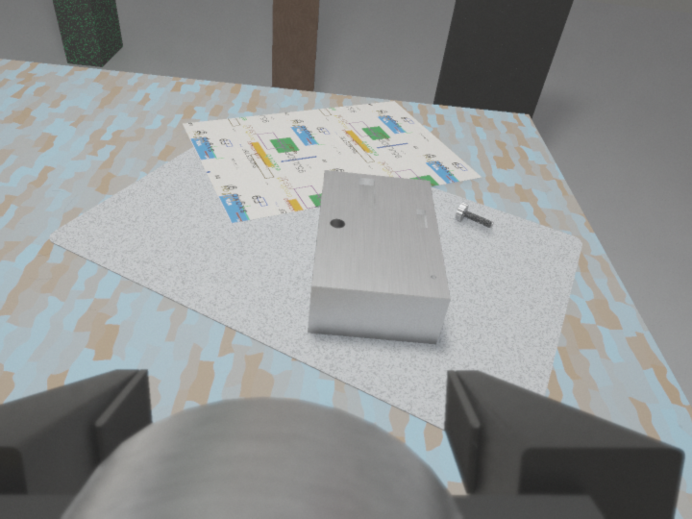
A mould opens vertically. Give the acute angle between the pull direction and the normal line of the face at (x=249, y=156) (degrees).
around 0°
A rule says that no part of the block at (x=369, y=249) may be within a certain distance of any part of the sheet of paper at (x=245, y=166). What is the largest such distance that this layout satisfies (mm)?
around 9 mm
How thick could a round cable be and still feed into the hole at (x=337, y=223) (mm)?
around 13 mm
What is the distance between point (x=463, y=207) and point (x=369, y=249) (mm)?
around 161 mm
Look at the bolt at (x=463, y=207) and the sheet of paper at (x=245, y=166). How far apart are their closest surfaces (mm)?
around 56 mm
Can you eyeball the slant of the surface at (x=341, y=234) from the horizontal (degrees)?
around 0°
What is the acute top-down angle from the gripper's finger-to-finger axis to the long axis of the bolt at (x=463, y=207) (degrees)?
around 34°
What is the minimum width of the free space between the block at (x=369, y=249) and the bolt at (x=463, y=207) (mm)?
around 35 mm
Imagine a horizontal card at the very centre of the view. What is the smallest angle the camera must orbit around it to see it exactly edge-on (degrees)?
around 40°
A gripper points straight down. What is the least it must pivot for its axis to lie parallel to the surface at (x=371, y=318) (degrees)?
around 0°
